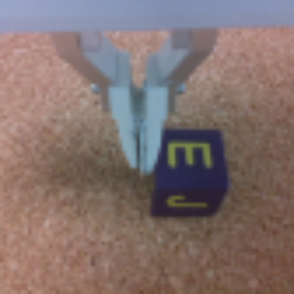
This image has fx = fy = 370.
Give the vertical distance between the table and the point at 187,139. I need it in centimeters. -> 4.3 cm
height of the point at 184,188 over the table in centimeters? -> 4.0 cm
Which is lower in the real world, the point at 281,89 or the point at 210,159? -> the point at 281,89
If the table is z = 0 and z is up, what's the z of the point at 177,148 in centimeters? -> 4.3 cm
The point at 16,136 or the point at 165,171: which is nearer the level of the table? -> the point at 16,136
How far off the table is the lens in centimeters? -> 19.1 cm
